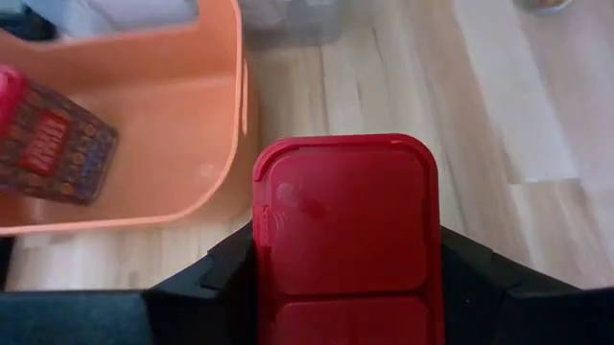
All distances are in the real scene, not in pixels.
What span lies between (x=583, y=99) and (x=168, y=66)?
0.950ft

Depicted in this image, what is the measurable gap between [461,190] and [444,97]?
6.7 centimetres

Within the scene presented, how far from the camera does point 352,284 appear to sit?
7.6 cm

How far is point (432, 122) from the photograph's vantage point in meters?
0.212

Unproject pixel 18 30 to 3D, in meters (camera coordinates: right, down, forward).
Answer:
(-0.233, -0.117, 0.247)

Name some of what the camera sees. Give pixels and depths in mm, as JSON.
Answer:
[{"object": "red boxy tin", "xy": [345, 230], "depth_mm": 77}, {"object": "lid", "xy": [345, 191], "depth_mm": 78}, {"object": "orange tray", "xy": [124, 125], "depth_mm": 232}]

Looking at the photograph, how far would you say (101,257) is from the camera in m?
0.208

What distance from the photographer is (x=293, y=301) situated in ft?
0.250

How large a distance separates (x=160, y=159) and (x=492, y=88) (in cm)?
23.8

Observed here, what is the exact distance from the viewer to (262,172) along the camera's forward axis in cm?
8.0

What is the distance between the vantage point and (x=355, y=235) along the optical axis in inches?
3.02

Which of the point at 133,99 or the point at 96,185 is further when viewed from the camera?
the point at 133,99

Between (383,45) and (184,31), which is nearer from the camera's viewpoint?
(184,31)

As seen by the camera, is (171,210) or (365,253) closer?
(365,253)

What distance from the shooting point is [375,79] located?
22.6 cm

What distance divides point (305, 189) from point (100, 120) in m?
0.210

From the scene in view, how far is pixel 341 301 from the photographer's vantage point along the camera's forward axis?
7.6 centimetres

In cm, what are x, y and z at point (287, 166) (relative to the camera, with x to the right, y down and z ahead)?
(-0.6, -0.2, 7.9)
